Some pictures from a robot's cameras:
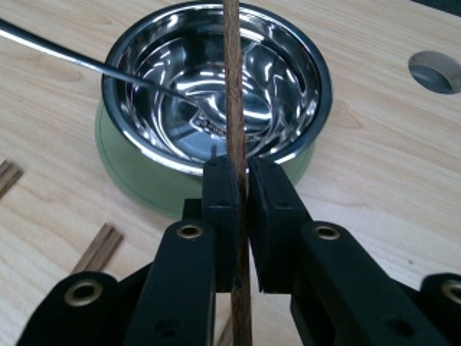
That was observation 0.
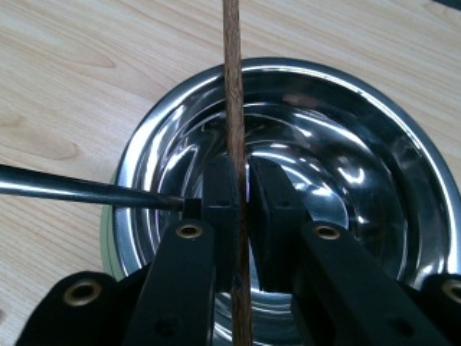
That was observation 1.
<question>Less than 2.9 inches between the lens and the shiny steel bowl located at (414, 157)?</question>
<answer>No.</answer>
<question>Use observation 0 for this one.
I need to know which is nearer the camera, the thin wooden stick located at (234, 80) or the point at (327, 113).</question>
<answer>The thin wooden stick located at (234, 80).</answer>
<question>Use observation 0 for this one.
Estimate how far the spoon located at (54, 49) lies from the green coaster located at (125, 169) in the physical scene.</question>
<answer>~3.2 inches.</answer>
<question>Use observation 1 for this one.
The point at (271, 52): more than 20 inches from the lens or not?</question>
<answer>No.</answer>
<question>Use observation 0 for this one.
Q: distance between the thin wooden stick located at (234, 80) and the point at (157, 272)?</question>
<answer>~3.4 inches.</answer>
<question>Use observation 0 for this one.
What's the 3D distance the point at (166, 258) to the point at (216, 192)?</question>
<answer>~1.0 inches.</answer>
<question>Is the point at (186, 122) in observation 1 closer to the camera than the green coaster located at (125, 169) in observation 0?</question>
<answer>Yes.</answer>
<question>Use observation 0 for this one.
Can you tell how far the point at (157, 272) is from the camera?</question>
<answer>~2.3 inches.</answer>
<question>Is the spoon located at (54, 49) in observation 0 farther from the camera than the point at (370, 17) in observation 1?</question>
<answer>No.</answer>
